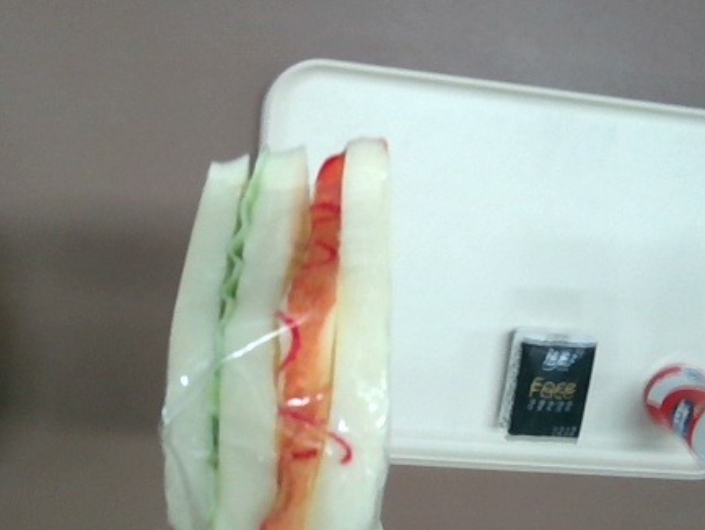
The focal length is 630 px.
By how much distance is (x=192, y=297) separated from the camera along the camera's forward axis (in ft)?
0.41

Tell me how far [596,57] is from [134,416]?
39.4cm

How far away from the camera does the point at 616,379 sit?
0.46 meters

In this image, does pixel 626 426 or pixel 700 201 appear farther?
pixel 626 426

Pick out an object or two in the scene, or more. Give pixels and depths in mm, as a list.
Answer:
- triangular white-bread sandwich [287,395]: 112 mm
- wrapped sandwich [277,426]: 110 mm

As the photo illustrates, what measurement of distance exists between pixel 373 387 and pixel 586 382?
36.4 centimetres

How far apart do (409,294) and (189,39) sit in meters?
0.21

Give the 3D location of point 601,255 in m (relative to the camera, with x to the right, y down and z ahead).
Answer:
(0.173, -0.006, 0.439)

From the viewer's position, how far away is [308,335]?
116mm

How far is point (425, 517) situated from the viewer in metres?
0.47

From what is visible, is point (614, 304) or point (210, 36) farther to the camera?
point (614, 304)

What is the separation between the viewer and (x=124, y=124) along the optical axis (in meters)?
0.40

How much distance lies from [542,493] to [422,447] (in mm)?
105

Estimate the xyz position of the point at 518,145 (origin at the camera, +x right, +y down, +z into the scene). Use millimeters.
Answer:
(109, -78, 420)

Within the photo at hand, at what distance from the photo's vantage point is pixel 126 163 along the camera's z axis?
406 millimetres

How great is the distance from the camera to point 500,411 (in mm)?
453

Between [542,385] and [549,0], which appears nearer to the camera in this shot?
[549,0]

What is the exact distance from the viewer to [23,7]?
38.5 centimetres
